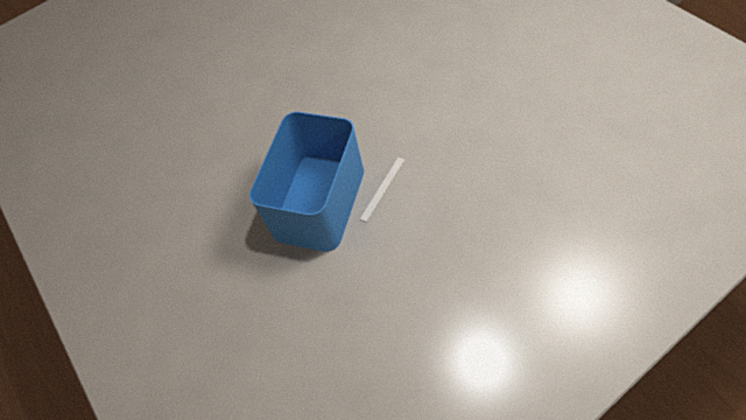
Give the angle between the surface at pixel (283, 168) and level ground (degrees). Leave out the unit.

90

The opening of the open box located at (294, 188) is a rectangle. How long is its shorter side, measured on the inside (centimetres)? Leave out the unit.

8.5

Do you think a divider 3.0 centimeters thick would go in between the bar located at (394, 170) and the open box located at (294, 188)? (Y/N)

N

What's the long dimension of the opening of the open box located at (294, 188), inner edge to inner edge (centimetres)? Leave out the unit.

12.7

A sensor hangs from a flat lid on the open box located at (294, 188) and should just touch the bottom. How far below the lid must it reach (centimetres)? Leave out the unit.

8.5

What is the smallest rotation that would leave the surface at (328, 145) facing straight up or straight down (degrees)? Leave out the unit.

90

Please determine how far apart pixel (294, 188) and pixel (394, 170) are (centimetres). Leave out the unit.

12.8

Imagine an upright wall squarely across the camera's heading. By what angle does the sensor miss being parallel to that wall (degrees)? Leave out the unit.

59

